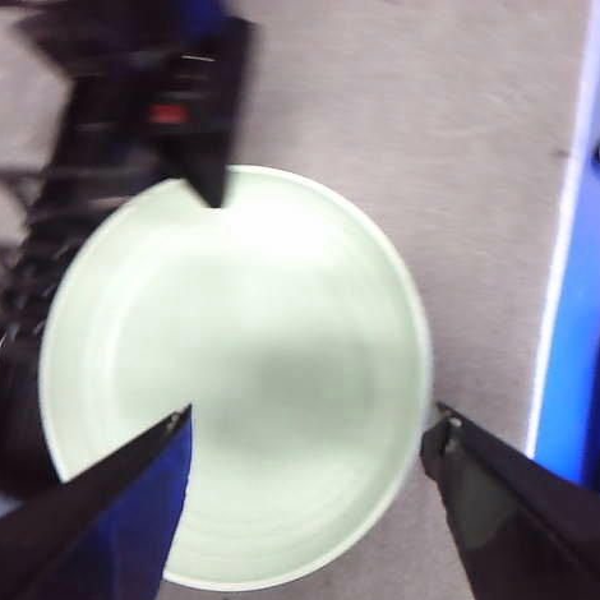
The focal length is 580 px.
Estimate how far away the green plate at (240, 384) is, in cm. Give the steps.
Physical size ≈ 19.0 cm
Opposite edges: (93, 235), (386, 509)
Size in the image = √((386 - 93)² + (509 - 235)²) = 401 px
Depth = focal length × physical size / size in the image = 580 × 19.0 / 401 = 27.5 cm
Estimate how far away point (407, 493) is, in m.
0.317
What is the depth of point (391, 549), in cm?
31.6
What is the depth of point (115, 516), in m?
0.091
